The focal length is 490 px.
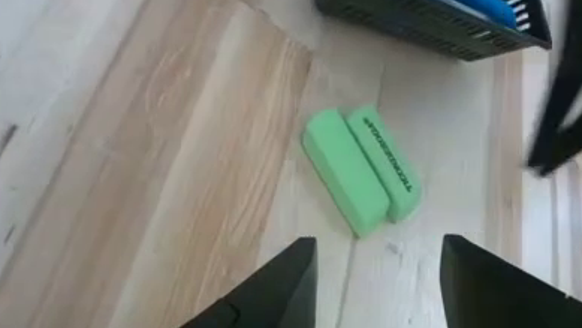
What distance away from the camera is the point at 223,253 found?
0.19 meters

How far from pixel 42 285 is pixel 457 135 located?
0.763ft

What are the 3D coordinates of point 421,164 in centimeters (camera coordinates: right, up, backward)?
(7.3, 0.0, -26.6)

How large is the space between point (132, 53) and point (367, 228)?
0.405ft

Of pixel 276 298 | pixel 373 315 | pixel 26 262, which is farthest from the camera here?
pixel 373 315

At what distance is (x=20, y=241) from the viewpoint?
0.15 meters

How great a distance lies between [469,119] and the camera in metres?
0.30

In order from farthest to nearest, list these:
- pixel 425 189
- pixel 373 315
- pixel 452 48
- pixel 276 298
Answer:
pixel 452 48, pixel 425 189, pixel 373 315, pixel 276 298

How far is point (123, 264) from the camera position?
16.7 cm

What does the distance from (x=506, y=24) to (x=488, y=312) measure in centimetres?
24.7

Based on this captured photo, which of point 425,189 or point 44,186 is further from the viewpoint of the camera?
point 425,189

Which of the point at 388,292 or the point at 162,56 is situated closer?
the point at 162,56

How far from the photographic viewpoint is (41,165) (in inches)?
6.41

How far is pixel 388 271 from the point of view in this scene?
230mm

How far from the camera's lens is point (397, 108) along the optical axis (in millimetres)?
267

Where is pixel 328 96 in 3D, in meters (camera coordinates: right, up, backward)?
(0.019, 0.033, -0.241)

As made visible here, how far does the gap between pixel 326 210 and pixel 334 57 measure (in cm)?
8.2

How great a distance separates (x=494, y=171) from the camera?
0.30 m

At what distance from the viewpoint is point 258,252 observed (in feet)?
0.64

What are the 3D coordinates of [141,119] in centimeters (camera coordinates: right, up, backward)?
(-5.5, 1.6, -18.6)

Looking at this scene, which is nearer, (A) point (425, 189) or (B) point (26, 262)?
(B) point (26, 262)

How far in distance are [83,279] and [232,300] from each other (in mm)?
104

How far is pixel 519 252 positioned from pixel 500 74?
0.435 ft
